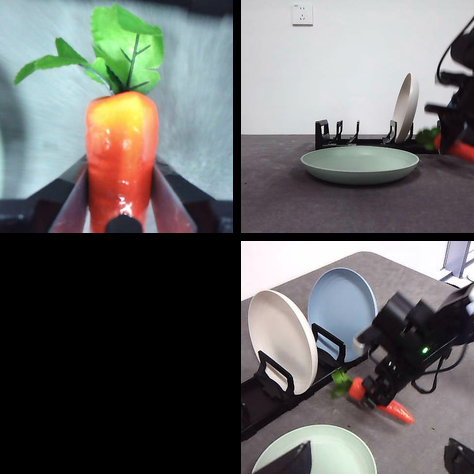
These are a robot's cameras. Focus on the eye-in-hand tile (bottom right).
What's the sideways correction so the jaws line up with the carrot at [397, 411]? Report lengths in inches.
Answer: Probably 1.4in right.
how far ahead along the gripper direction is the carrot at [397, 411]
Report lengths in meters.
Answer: Close to 0.398m.
